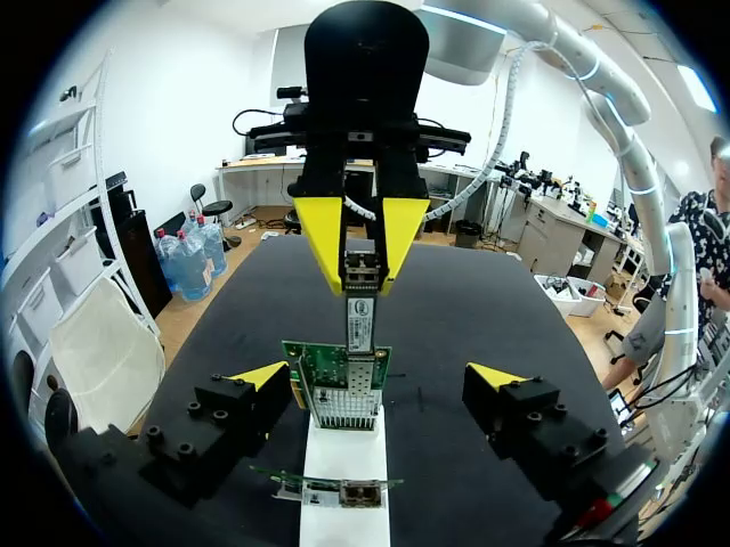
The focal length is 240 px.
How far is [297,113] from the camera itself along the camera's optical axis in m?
0.129

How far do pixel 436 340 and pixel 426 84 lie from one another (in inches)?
112.54

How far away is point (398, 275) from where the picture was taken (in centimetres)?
47.2

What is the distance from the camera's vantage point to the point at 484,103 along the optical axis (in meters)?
2.027

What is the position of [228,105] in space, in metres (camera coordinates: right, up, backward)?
(-1.678, 1.976, -1.803)

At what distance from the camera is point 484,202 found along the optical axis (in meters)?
2.351

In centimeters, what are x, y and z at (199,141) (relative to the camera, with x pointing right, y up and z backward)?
(-176.4, 136.5, -160.7)

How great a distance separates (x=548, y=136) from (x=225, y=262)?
12.390 feet

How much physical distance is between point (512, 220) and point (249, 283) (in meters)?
2.270

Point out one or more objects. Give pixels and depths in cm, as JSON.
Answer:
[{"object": "optical module", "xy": [362, 313], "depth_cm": 12.1}]

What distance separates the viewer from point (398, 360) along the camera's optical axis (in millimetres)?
303

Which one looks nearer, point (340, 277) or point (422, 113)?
point (340, 277)

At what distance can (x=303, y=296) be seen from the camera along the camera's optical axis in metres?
0.393

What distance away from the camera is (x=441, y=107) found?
2.146m

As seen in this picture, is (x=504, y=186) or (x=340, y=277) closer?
(x=340, y=277)

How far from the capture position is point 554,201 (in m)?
1.914

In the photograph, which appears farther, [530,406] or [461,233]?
[461,233]

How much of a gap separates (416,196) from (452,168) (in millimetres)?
2452
